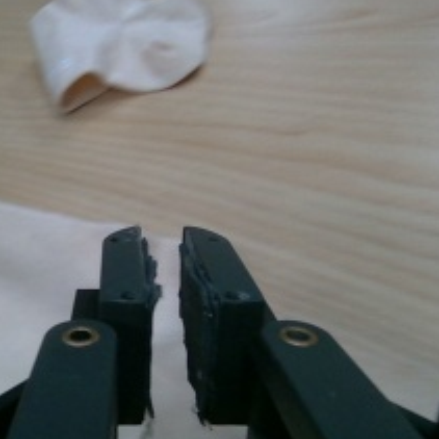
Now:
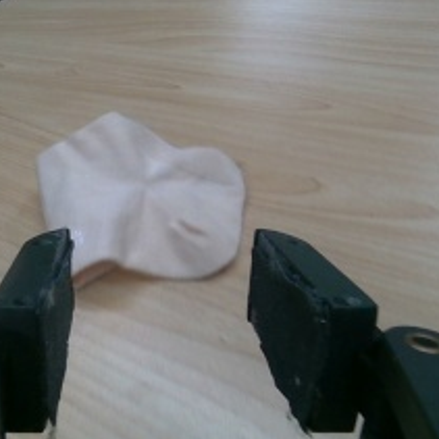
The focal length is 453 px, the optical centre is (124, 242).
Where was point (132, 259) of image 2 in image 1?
[113, 77]
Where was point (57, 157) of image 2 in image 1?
[47, 15]
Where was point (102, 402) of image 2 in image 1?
[93, 174]
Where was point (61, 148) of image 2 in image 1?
[50, 7]
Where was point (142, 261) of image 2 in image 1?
[122, 78]
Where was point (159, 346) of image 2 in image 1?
[138, 134]
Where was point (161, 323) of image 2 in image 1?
[140, 121]
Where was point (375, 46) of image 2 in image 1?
out of view
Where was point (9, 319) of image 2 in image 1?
on the gripper
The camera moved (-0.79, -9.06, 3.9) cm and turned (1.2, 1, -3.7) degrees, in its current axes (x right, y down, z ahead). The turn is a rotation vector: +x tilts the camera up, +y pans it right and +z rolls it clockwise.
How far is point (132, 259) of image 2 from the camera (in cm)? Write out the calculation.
In image 1: (113, 77)
Lens distortion: small
Corrected for the turn = (113, 77) rotated by (-1.2, -1, 3.7) degrees = (115, 87)
Shift in y = 87 − 259 = -172 px
Pixels from centre = 87 − 242 = -155 px
Depth = (focal length × move down − pixels from centre × move ahead) / shift = (453 × (-9.06) − (-155) × 3.9) / (-172) = (-4104.18 − (-604.5)) / (-172) = -3499.68 / (-172) = 20.3 cm
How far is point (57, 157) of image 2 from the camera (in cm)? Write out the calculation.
In image 1: (47, 15)
Lens distortion: small
Corrected for the turn = (47, 15) rotated by (-1.2, -1, 3.7) degrees = (54, 21)
Shift in y = 21 − 157 = -136 px
Pixels from centre = 21 − 242 = -221 px
Depth = (focal length × move down − pixels from centre × move ahead) / shift = (453 × (-9.06) − (-221) × 3.9) / (-136) = (-4104.18 − (-861.9)) / (-136) = -3242.28 / (-136) = 23.8 cm
